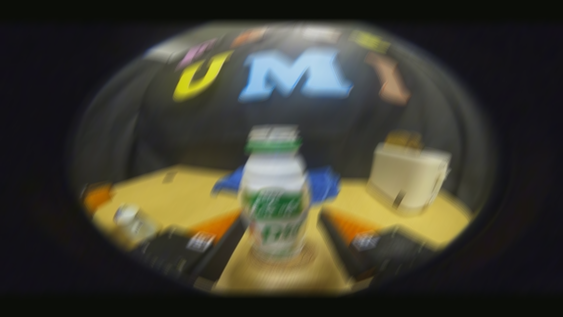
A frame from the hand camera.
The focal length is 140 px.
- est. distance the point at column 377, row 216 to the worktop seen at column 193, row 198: 44 cm
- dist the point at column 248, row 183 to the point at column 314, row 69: 47 cm
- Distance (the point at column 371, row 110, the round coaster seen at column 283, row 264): 49 cm
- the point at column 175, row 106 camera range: 47 cm
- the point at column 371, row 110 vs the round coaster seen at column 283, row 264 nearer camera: the round coaster seen at column 283, row 264
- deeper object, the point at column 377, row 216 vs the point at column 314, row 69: the point at column 314, row 69
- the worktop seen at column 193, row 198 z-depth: 34 cm
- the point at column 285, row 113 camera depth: 41 cm
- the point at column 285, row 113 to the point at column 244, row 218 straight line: 38 cm
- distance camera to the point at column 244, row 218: 12 cm
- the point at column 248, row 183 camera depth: 11 cm
